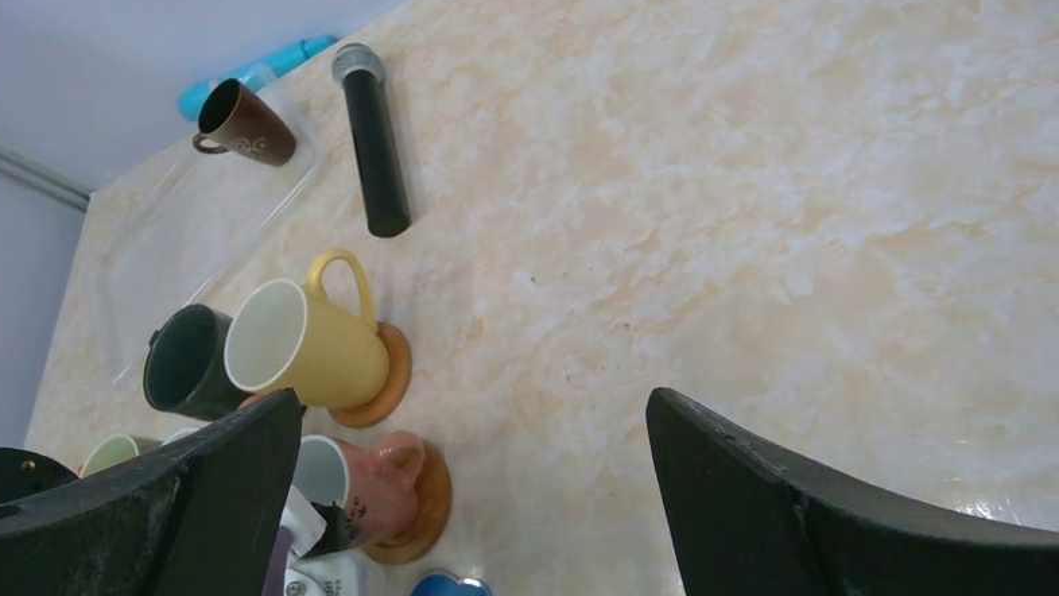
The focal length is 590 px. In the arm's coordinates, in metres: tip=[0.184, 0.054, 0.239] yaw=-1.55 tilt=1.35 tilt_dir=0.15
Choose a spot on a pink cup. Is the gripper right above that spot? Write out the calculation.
Pink cup: at (363, 480)
Spot straight below the gripper: (683, 510)
Gap right in the picture: about -0.166 m
Gap up in the picture: about 0.018 m
Picture right, in the arm's axes = (cos(yaw), sin(yaw)) = (cos(-1.55), sin(-1.55)) = (0.021, -1.000)
Picture up, in the arm's axes = (-sin(yaw), cos(yaw)) = (1.000, 0.021)
Move = gap right * picture right + gap up * picture up = -0.166 * (0.021, -1.000) + 0.018 * (1.000, 0.021) = (0.015, 0.166) m
Target = tip + move = (0.184, 0.054) + (0.015, 0.166) = (0.199, 0.220) m
Length of the move = sqrt(0.015^2 + 0.166^2) = 0.167 m
Lined up (within 0.02 m)? 0.167 >= 0.02, so no
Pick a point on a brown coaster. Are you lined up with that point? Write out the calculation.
Brown coaster: at (398, 550)
Spot straight below the gripper: (683, 510)
Gap right in the picture: about -0.195 m
Gap up in the picture: about -0.015 m
Picture right, in the arm's axes = (cos(yaw), sin(yaw)) = (cos(-1.55), sin(-1.55)) = (0.021, -1.000)
Picture up, in the arm's axes = (-sin(yaw), cos(yaw)) = (1.000, 0.021)
Move = gap right * picture right + gap up * picture up = -0.195 * (0.021, -1.000) + (-0.015) * (1.000, 0.021) = (-0.019, 0.195) m
Target = tip + move = (0.184, 0.054) + (-0.019, 0.195) = (0.165, 0.249) m
Length of the move = sqrt((-0.019)^2 + 0.195^2) = 0.196 m
Lined up (within 0.02 m)? 0.196 >= 0.02, so no
